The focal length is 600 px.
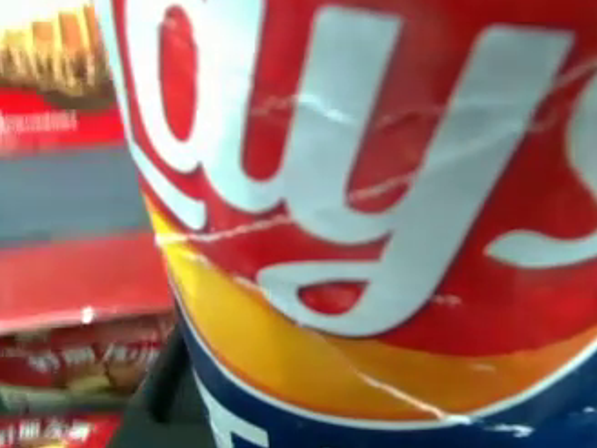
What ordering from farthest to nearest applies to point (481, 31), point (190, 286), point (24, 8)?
point (24, 8) → point (190, 286) → point (481, 31)

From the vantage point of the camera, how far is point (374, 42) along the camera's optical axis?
0.039 metres

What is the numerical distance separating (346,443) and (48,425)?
1.683ft

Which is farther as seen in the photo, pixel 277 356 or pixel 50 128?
pixel 50 128

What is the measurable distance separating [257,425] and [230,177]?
30 millimetres

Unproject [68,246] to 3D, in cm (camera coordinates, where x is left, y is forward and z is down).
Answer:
(10.2, 27.6, 1.1)

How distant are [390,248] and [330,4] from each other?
0.72 inches

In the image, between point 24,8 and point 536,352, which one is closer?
point 536,352

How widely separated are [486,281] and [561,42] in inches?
0.73

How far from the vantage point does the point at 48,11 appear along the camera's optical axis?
26.7 centimetres

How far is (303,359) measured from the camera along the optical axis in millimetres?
56

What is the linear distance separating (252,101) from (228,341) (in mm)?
25

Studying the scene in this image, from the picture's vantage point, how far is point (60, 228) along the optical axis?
0.921 ft

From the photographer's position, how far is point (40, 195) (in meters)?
0.294

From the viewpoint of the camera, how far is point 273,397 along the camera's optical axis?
6.0cm

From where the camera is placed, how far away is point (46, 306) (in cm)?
28.0

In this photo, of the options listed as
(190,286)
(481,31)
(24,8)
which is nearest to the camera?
(481,31)

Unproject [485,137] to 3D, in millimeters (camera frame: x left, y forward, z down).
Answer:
(-13, 40, -6)

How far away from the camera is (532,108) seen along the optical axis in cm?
3.9

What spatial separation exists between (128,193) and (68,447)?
29.7 centimetres

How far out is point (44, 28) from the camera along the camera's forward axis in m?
0.272

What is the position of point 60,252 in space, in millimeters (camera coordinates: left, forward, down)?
(105, 276, 13)

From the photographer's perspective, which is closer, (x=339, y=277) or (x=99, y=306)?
(x=339, y=277)
